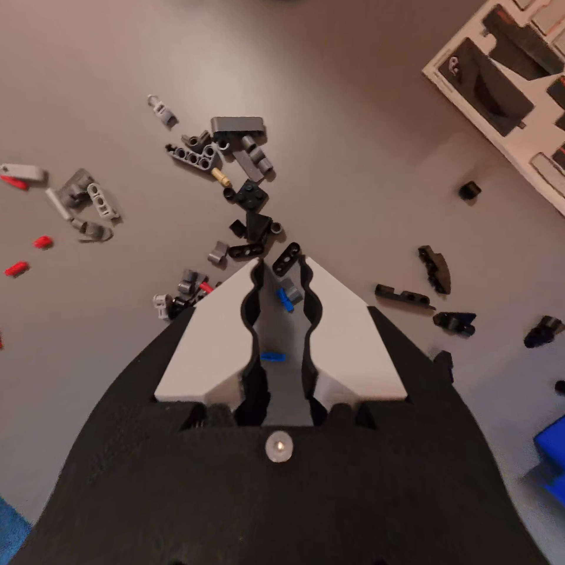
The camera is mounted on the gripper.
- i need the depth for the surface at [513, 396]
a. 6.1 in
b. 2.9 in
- a.
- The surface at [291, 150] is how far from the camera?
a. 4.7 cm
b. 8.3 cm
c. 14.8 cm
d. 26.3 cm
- c.
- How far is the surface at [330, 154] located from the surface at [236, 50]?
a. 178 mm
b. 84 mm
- b.
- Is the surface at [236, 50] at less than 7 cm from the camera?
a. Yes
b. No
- b.
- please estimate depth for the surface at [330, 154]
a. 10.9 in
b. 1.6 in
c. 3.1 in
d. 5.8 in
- d.
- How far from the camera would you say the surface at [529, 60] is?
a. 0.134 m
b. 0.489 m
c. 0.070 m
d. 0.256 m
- a.
